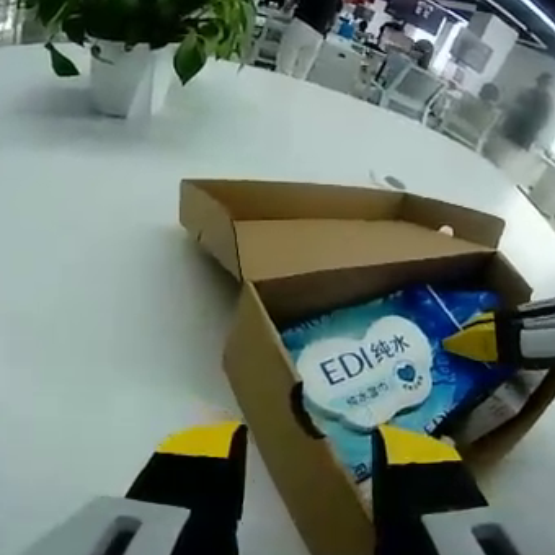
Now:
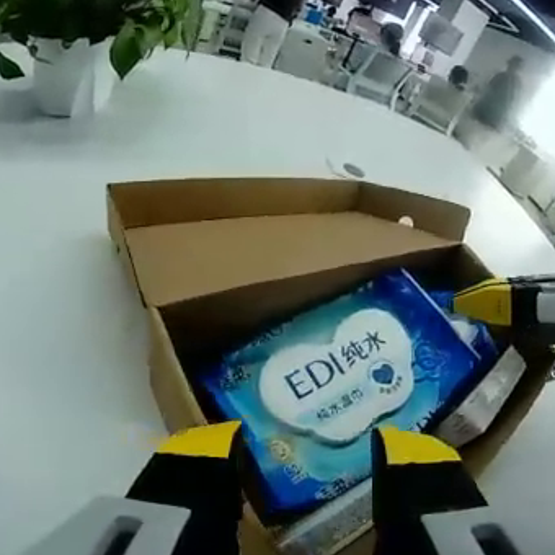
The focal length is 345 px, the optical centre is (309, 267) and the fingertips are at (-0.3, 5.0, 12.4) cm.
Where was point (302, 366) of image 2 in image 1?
[336, 356]
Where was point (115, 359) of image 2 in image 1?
[185, 340]
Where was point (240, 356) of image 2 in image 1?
[284, 340]
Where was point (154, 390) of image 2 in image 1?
[226, 369]
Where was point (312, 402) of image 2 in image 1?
[343, 389]
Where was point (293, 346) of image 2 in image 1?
[328, 338]
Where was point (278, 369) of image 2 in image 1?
[314, 357]
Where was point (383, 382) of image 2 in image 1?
[406, 379]
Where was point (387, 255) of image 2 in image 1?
[432, 256]
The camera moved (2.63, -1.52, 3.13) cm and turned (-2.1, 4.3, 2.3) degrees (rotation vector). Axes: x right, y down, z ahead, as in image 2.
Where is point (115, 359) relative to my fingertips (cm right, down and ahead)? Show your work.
Same point in image 1: (185, 340)
Lens distortion: too large to triangulate
Depth ≈ 20.6 cm
Right of the camera ≈ -13.6 cm
Down from the camera ≈ 6.4 cm
From the fingertips = (right, down, depth) - fingertips = (-13.6, 6.4, 20.6) - (-0.3, 5.0, 12.4) = (-13.3, 1.4, 8.2) cm
Between the fingers? no
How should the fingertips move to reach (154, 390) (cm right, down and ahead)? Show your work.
Same point in image 1: (226, 369)
Lens distortion: too large to triangulate
Depth ≈ 19.5 cm
Right of the camera ≈ -10.0 cm
Down from the camera ≈ 7.9 cm
From the fingertips = (right, down, depth) - fingertips = (-10.0, 7.9, 19.5) - (-0.3, 5.0, 12.4) = (-9.7, 2.9, 7.1) cm
Between the fingers? no
